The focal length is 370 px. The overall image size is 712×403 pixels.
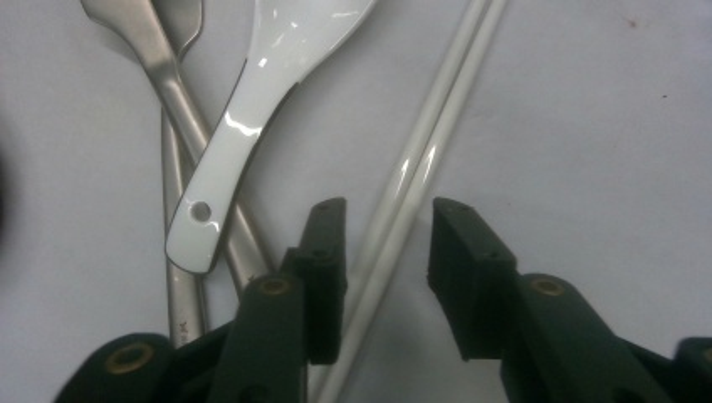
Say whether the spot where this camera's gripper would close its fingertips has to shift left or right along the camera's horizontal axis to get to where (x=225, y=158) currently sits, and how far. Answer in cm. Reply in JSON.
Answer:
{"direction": "left", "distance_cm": 4.8}

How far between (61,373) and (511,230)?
0.519 feet

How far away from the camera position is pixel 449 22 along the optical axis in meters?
0.13

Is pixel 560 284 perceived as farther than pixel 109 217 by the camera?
No

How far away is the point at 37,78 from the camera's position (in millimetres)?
132

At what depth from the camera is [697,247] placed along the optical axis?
11.8cm

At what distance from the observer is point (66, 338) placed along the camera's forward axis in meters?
0.12

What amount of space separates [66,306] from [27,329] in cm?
1.5

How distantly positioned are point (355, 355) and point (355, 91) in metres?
0.09

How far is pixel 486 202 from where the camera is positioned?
12.2cm

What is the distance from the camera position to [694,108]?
122 millimetres

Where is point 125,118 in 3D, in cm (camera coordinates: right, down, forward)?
(-8.2, -3.0, 12.9)

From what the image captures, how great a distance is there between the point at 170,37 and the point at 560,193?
0.14m

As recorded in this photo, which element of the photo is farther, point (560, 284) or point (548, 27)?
point (548, 27)

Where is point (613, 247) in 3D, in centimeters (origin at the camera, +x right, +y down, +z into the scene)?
(8.5, 1.5, 11.9)

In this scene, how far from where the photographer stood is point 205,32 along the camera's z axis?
0.13 m

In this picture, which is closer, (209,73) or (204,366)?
(204,366)

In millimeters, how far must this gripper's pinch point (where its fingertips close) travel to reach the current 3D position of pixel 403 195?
16

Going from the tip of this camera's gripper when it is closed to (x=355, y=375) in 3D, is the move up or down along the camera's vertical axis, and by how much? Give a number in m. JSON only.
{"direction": "down", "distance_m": 0.050}

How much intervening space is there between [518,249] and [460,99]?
5.4cm

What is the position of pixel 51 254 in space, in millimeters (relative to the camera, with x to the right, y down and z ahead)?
(-106, 18, 126)

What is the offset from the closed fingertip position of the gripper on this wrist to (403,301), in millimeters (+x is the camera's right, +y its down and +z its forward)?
(7, 26, 8)

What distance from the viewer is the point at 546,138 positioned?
0.12m

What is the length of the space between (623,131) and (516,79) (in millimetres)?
40

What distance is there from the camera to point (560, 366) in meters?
0.05
